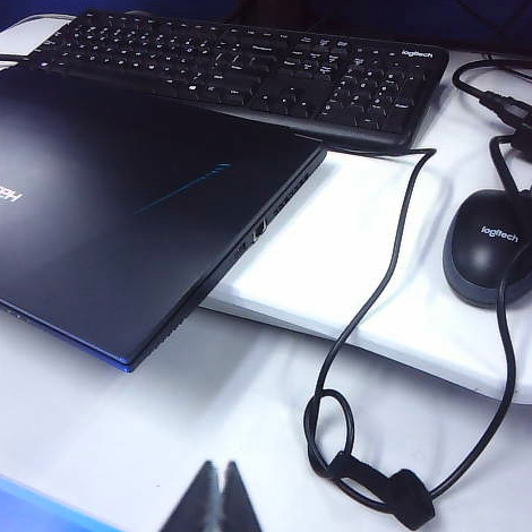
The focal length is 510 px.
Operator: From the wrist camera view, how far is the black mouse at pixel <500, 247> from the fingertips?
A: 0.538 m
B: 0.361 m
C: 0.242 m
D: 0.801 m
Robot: C
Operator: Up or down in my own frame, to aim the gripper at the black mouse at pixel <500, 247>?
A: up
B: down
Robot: B
